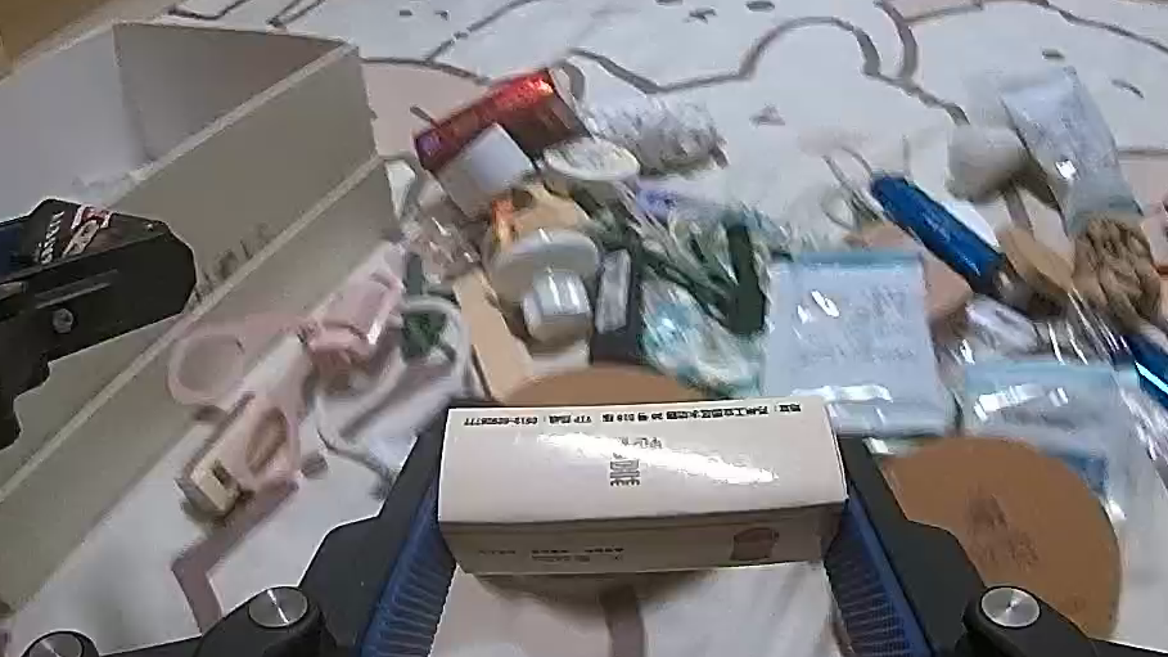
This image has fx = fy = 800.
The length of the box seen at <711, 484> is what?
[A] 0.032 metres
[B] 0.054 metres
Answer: [B] 0.054 metres
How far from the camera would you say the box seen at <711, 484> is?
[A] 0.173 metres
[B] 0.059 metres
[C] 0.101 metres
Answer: [C] 0.101 metres
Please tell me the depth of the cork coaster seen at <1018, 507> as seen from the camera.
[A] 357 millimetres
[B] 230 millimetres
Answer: [B] 230 millimetres
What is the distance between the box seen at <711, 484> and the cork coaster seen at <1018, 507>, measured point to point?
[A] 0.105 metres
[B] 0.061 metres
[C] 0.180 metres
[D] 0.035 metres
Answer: [C] 0.180 metres
